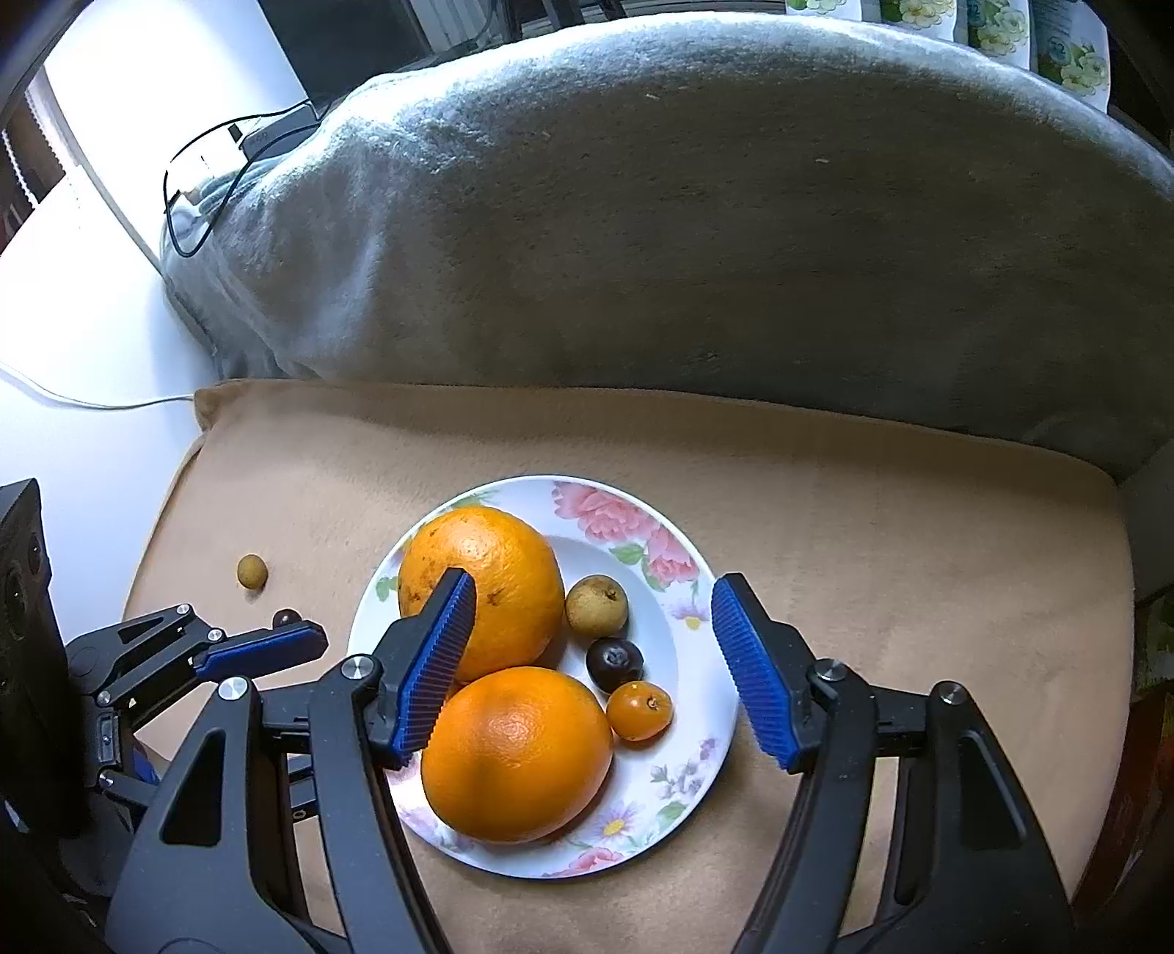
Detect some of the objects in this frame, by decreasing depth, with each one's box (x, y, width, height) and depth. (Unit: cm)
- white floral plate: [349, 476, 389, 402], 20.1 cm
- orange fruit: [398, 506, 166, 177], 16.2 cm
- small orange tomato: [606, 681, 68, 61], 14.7 cm
- orange fruit: [420, 667, 193, 176], 11.9 cm

